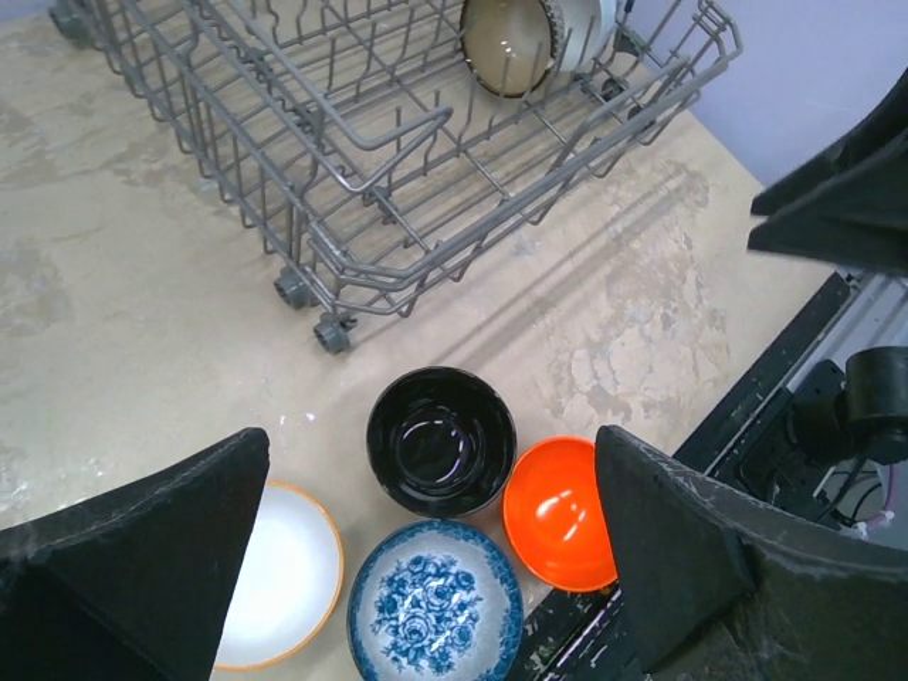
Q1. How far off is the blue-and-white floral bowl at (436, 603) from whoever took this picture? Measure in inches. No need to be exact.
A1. Maybe 16 in.

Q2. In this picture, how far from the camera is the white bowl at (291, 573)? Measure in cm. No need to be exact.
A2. The camera is 38 cm from the white bowl at (291, 573).

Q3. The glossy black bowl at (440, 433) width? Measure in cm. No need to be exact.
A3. I'd say 11 cm.

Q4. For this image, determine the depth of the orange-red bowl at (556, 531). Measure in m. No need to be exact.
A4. 0.44 m from the camera.

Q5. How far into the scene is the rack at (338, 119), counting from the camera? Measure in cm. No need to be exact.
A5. It's roughly 27 cm from the lens.

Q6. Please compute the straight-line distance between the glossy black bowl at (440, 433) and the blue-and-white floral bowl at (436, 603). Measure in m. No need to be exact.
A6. Close to 0.13 m.

